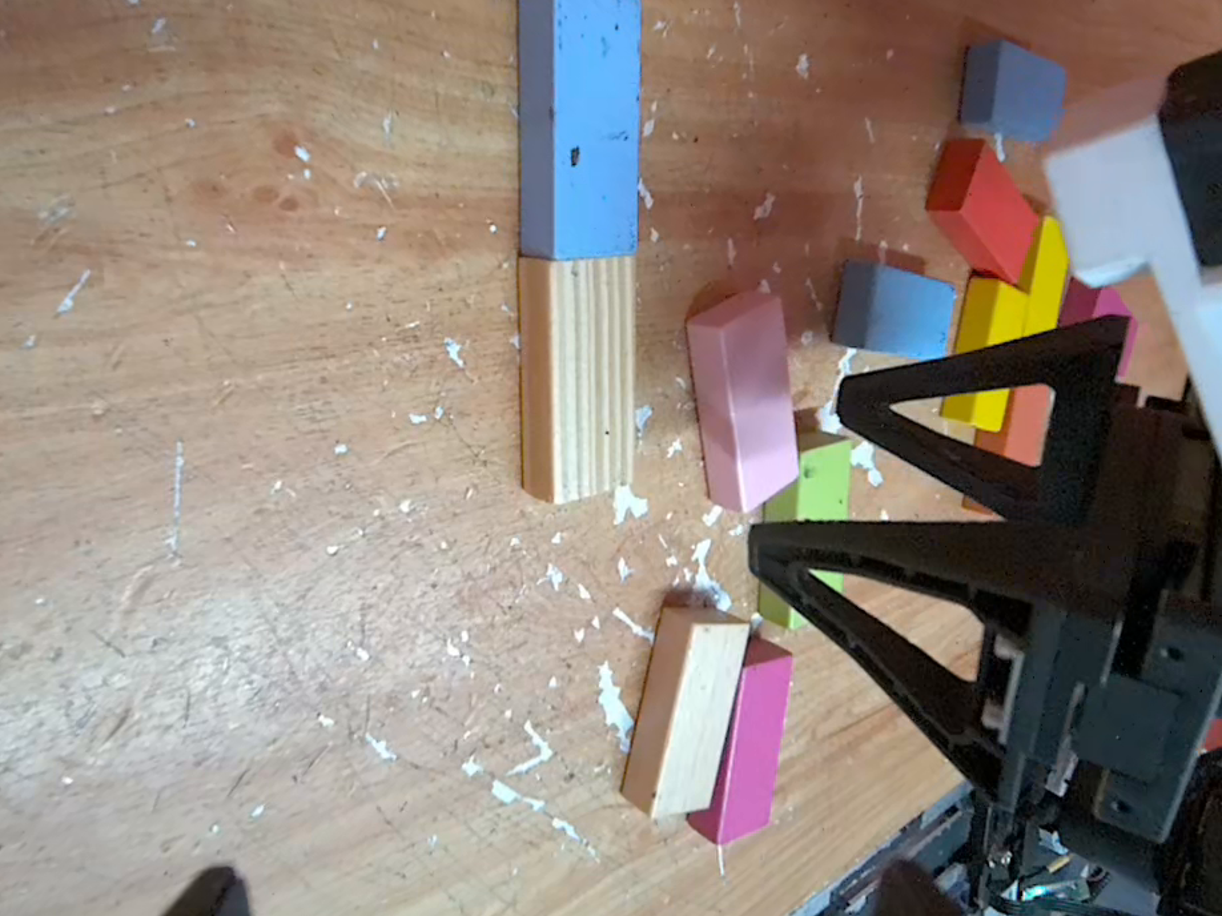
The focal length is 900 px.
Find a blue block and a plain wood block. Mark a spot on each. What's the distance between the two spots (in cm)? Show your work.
Blue block: at (577, 25), depth ≈ 21.1 cm
Plain wood block: at (577, 298), depth ≈ 22.6 cm
Gap in the image plane ≈ 5.9 cm
Depth gap = 22.6 - 21.1 = 1.5 cm
Total distance = sqrt(gap in the image plane^2 + depth gap^2) = sqrt(5.9^2 + 1.5^2) = 6.1 cm
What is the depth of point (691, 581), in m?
0.29
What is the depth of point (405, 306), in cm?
20.8
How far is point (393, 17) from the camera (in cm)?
19.7
